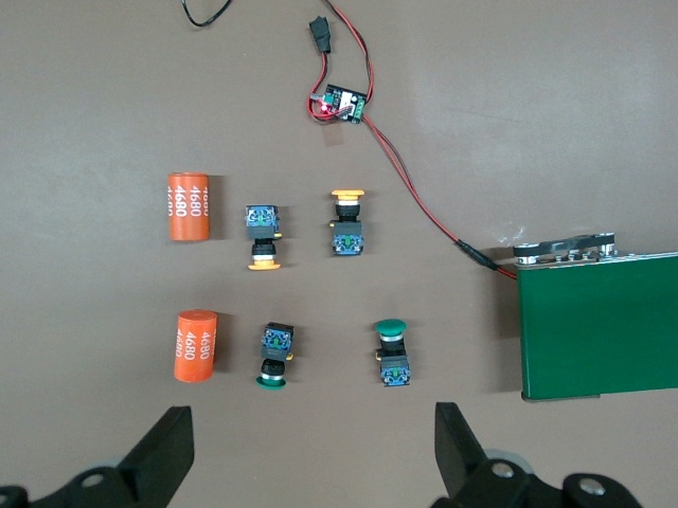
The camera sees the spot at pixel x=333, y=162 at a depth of 501 mm.
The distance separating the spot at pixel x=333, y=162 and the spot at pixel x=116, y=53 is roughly 294 mm.
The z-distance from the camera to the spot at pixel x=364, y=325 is 527 mm.
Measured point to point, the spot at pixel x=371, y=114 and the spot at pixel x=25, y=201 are 452 mm apart.
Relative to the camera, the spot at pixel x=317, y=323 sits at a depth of 529 mm.
